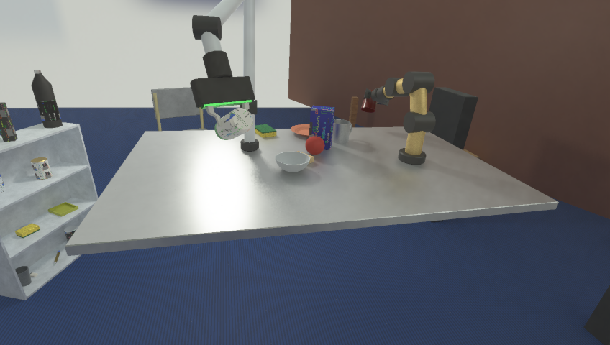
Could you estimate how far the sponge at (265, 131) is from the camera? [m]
Around 1.45 m
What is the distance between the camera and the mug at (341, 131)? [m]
Around 1.41 m
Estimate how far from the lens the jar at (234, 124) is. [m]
Around 0.75 m
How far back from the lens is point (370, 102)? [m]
Around 1.59 m
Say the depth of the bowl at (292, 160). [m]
Around 1.19 m
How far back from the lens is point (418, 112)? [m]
Around 1.20 m
